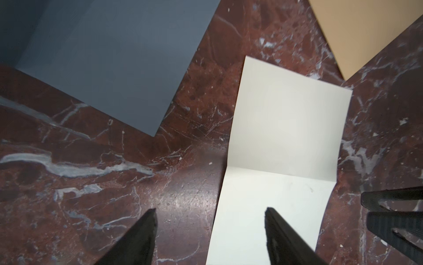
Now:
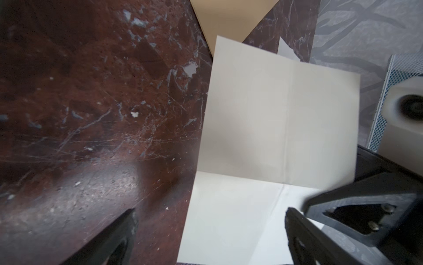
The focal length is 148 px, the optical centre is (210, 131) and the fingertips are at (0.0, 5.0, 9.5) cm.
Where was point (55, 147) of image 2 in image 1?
[204, 133]
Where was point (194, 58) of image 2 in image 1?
[316, 70]
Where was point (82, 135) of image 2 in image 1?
[219, 128]
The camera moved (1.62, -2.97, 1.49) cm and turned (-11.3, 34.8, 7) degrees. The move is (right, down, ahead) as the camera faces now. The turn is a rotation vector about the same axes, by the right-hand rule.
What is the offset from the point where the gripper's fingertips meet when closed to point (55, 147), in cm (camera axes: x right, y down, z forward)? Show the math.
Match in image 1: (204, 133)
Lens distortion: small
With the camera's turn undone = (204, 133) rotated by (11.3, -34.8, -7) degrees = (95, 107)
Disparity in x = 95 - 55 = 40 px
Pixels from centre = 95 - 210 = -115 px
Depth = (focal length * move right - pixels from centre * move ahead) / disparity = (148 * 1.62 - (-115) * 1.49) / 40 = (239.76 - (-171.35)) / 40 = 411.11 / 40 = 10.3 cm
Right of the camera = (x - centre x) * depth / focal length = (55 - 210) * 10.3 / 148 = -10.8 cm
Down from the camera = (y - centre y) * depth / focal length = (147 - 131) * 10.3 / 148 = 1.1 cm
From the fingertips = (right, down, depth) - fingertips = (-10.8, 1.1, 10.3) - (0.0, 5.0, 9.5) = (-10.8, -3.9, 0.8) cm
Between the fingers? no
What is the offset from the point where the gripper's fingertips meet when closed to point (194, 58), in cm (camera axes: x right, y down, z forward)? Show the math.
Match in image 1: (316, 70)
Lens distortion: small
With the camera's turn undone = (316, 70) rotated by (11.3, -34.8, -7) degrees = (208, 41)
Disparity in y = 41 - 58 = -17 px
Pixels from centre = 41 - 131 = -90 px
Depth = (focal length * move down - pixels from centre * move ahead) / disparity = (148 * (-2.97) - (-90) * 1.49) / (-17) = (-439.56 - (-134.1)) / (-17) = -305.46 / (-17) = 18.0 cm
Right of the camera ~ -1.9 cm
Down from the camera ~ -8.3 cm
From the fingertips = (right, down, depth) - fingertips = (-1.9, -8.3, 18.0) - (0.0, 5.0, 9.5) = (-1.9, -13.3, 8.5) cm
Between the fingers? no
